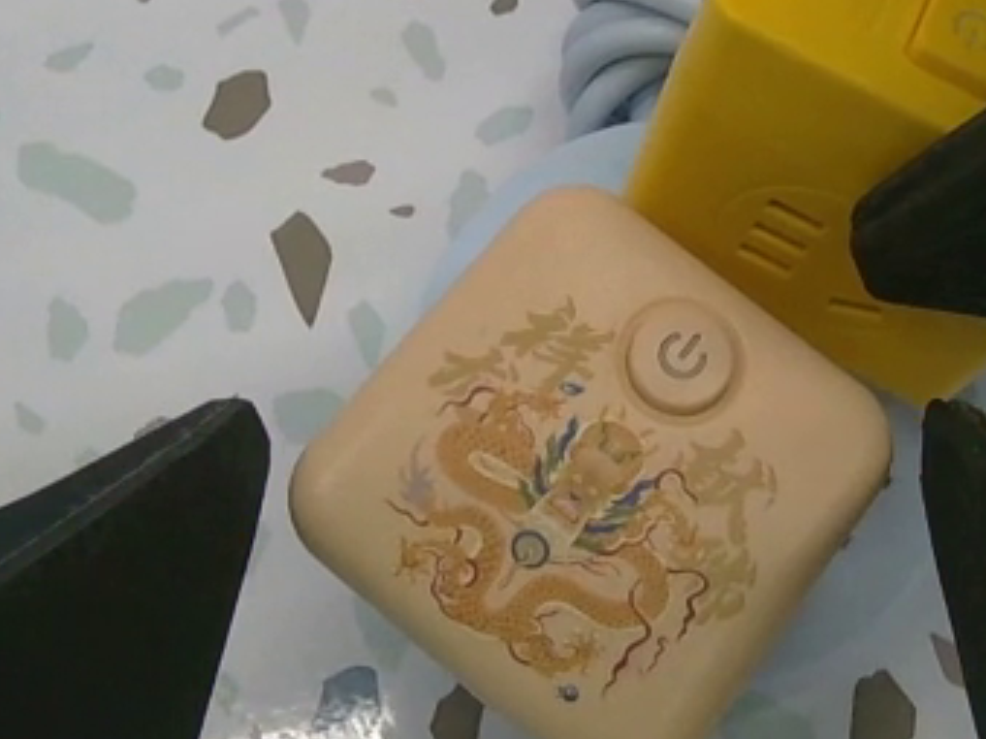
viewer distance to the peach dragon-print cube = 12.9 cm
the peach dragon-print cube width, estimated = 5.5 cm
